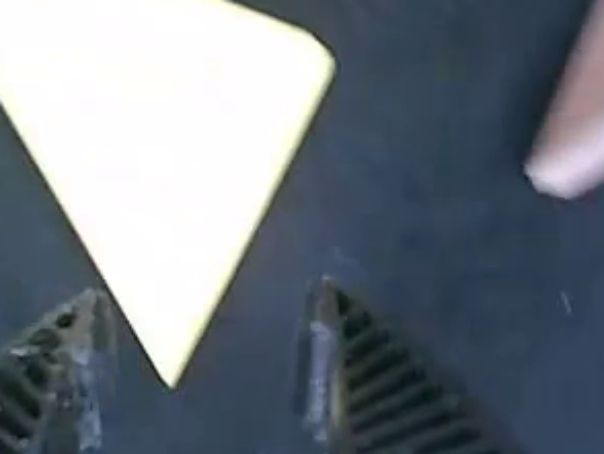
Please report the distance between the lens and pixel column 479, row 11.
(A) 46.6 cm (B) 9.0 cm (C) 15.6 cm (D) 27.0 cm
(C)
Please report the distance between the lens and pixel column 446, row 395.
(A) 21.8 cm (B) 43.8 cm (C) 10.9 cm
(C)
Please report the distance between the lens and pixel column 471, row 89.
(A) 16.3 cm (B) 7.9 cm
(A)
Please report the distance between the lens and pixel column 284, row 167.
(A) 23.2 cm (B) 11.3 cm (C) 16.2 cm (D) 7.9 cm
(C)
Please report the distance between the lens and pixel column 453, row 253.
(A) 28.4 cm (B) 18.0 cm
(B)
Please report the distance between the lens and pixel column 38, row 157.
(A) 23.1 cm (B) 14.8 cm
(B)
